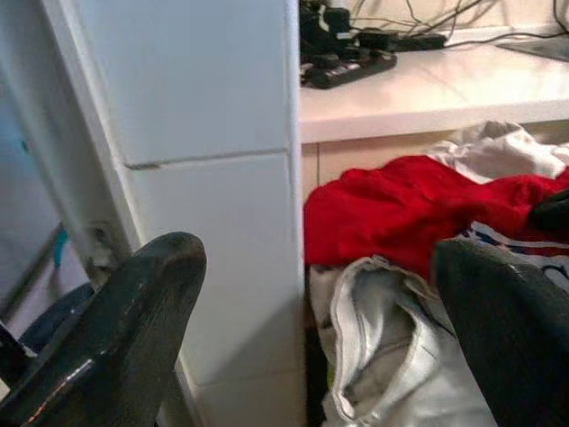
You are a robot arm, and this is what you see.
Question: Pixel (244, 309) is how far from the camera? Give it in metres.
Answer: 0.347 metres

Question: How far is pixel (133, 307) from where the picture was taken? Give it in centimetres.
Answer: 6.4 centimetres

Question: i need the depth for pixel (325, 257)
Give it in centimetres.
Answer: 35.5 centimetres

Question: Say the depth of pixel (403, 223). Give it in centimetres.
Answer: 34.9 centimetres

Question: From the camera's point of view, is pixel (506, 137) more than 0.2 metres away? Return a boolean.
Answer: true

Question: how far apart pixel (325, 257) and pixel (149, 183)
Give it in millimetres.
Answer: 179 millimetres

